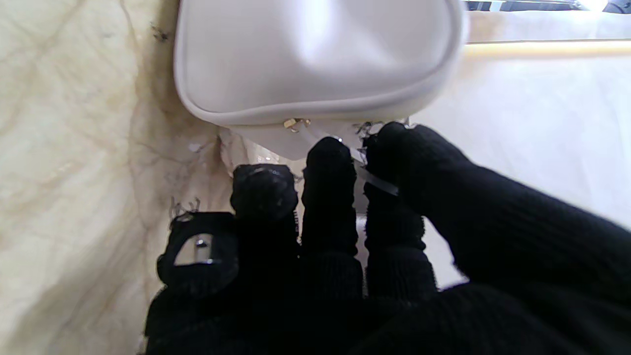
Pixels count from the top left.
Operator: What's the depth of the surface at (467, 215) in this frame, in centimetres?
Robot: Approximately 6.4 centimetres
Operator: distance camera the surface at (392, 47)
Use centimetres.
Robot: Approximately 11.2 centimetres
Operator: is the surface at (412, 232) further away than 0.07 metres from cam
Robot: Yes
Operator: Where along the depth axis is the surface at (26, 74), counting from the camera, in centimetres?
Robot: Approximately 8.6 centimetres
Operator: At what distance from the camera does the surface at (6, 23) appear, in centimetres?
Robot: Approximately 7.9 centimetres
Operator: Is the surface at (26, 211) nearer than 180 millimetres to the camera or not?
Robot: Yes
